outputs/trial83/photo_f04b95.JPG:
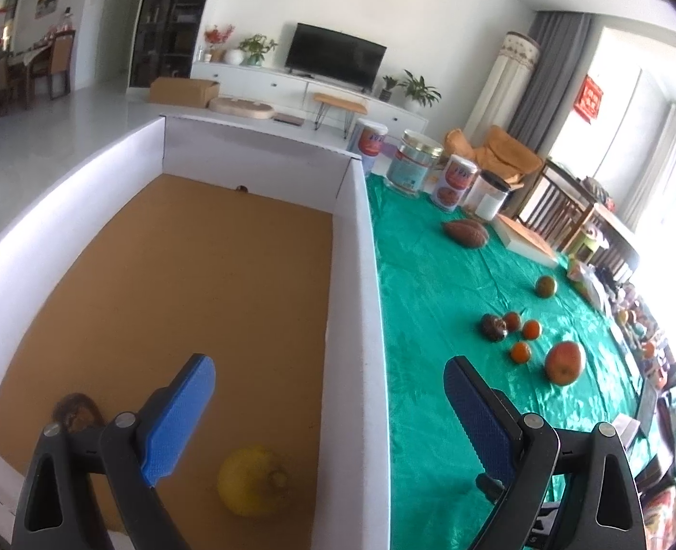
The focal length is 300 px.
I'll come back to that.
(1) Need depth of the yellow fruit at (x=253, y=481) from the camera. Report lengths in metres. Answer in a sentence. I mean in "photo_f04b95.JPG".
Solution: Its depth is about 0.15 m.
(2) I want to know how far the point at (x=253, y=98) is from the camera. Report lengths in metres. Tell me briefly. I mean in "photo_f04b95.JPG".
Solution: Somewhere near 2.37 m.
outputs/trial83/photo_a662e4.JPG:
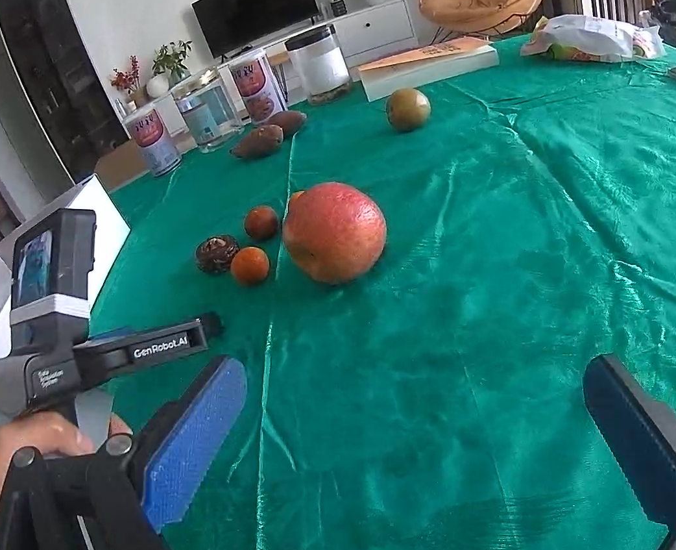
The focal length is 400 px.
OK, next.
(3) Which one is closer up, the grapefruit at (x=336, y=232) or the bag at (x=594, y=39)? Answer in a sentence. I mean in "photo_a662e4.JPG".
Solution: The grapefruit is the nearer one.
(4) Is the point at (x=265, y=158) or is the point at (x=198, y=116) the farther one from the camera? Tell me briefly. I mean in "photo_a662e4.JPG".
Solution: The point at (x=198, y=116).
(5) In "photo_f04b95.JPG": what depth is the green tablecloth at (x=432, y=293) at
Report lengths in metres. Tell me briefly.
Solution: 0.40 m, roughly.
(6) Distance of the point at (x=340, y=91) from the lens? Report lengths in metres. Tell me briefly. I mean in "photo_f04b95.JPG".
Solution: Approximately 2.36 m.
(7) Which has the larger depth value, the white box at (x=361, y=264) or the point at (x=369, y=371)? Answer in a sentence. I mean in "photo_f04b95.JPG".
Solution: My answer is the white box at (x=361, y=264).
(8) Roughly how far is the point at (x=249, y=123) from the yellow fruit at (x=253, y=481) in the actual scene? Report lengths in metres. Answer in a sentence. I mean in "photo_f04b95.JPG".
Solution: I get 2.43 m.
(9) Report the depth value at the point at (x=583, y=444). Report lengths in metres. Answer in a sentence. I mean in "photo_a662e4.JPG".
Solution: The point at (x=583, y=444) sits about 0.15 m away.
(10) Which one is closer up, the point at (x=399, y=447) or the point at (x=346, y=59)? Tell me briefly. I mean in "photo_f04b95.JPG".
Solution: Looks like the point at (x=399, y=447).
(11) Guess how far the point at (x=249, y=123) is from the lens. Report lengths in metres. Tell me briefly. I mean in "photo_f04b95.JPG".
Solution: 2.07 m from the camera.
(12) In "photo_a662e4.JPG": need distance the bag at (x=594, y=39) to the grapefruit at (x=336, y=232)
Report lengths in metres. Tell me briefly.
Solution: Around 0.47 m.
